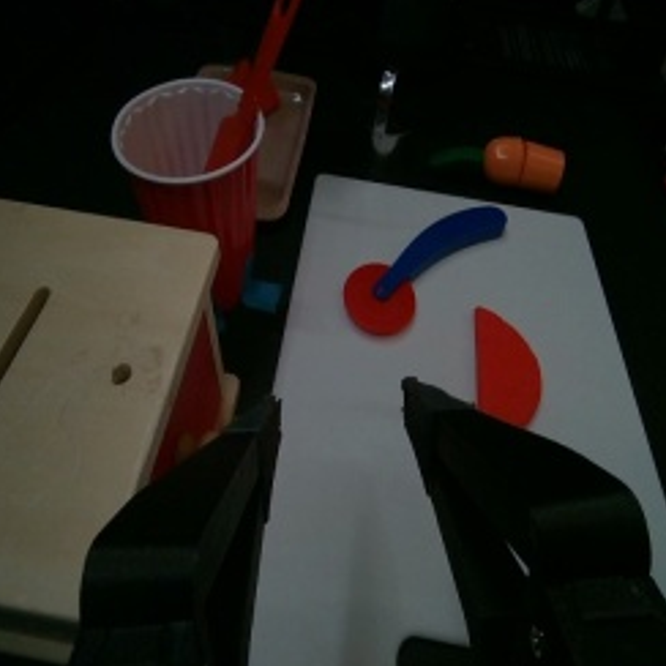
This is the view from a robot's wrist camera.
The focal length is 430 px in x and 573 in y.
(1) If I'm looking through this camera, how far away is the white board at (361, 468)? In centimeters, please.
Solution: 29
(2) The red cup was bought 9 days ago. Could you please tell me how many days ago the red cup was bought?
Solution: 9 days ago.
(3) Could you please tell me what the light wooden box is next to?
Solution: The light wooden box is next to the white board and the red cup.
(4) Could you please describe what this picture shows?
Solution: A dimly lit view past two dark gripper fingers shows a white board with a blue-handled toy cutter and a red half-round piece on it, near a red cup, a light wooden box and an orange object.
(5) Find the distance between the spot at (596, 369) and the camera. In centimeters, please.
Solution: 34
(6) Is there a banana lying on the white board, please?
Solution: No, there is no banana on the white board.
